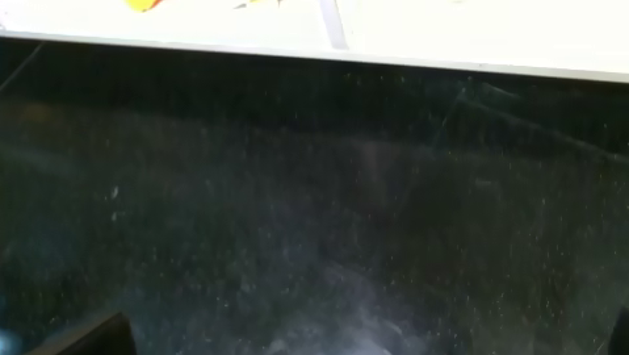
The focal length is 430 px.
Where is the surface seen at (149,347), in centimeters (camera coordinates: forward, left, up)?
(36.9, 14.0, -14.5)

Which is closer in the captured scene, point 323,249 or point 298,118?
point 323,249

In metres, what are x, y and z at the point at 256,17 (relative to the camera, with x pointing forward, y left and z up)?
(0.336, 0.044, 0.122)

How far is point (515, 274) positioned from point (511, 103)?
0.14 metres

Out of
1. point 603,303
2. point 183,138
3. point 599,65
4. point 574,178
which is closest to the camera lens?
point 599,65

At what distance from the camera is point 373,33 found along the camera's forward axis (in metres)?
0.31

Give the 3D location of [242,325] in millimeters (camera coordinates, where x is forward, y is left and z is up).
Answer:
(356, 59, -123)

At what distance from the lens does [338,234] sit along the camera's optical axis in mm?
361

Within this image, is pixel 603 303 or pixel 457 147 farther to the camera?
pixel 457 147

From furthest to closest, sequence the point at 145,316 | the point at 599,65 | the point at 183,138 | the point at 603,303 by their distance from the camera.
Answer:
the point at 183,138, the point at 145,316, the point at 603,303, the point at 599,65

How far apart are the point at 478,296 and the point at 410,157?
4.97 inches

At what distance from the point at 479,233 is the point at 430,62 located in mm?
140

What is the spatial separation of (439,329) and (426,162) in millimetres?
136

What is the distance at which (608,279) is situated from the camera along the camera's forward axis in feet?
0.99

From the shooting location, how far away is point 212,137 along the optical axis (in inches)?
16.38

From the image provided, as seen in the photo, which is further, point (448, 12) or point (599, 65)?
point (448, 12)

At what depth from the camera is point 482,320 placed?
31.5cm

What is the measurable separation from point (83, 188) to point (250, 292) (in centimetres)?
20.4

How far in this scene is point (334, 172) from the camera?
37.9 centimetres

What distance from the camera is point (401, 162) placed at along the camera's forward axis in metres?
0.37

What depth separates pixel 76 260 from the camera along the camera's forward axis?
0.41m

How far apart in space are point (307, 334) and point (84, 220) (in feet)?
0.80

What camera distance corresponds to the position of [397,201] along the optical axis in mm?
358
